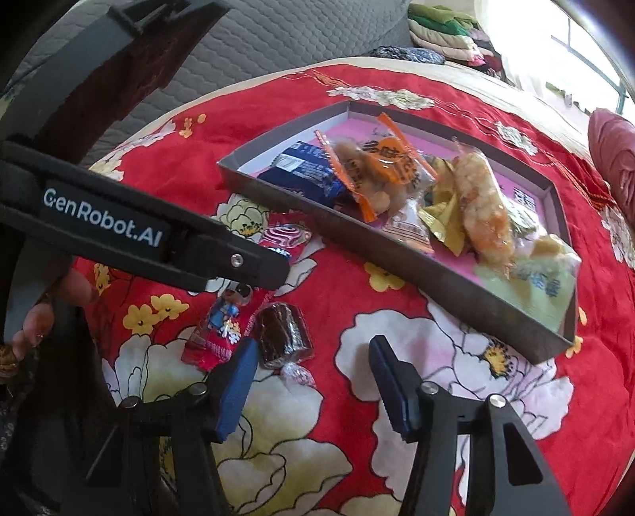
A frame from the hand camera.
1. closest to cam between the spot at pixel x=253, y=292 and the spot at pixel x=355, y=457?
the spot at pixel x=355, y=457
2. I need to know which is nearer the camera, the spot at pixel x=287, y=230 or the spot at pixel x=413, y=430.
the spot at pixel x=413, y=430
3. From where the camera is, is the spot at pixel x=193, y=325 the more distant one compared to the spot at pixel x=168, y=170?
no
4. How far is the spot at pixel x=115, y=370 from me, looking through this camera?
115 mm
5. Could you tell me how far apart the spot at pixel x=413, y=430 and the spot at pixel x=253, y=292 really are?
98 mm
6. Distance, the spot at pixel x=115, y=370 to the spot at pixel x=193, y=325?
71 mm
